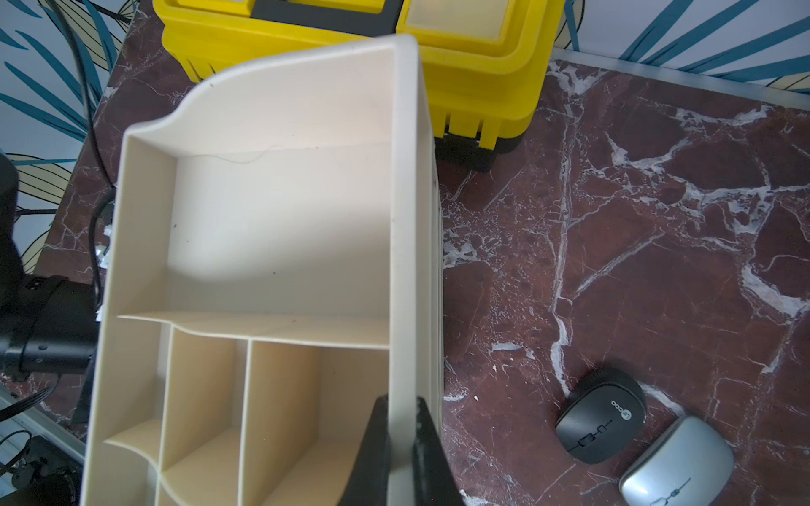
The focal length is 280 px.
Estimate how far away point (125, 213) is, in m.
0.147
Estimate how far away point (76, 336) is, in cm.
17.8
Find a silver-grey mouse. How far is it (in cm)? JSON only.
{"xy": [679, 473], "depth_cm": 28.1}
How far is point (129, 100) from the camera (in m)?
0.492
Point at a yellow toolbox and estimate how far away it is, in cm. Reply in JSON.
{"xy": [485, 41], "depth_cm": 19.9}
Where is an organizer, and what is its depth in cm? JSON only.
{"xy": [308, 183], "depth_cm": 15.4}
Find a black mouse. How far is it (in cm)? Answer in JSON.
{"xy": [603, 417], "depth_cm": 29.3}
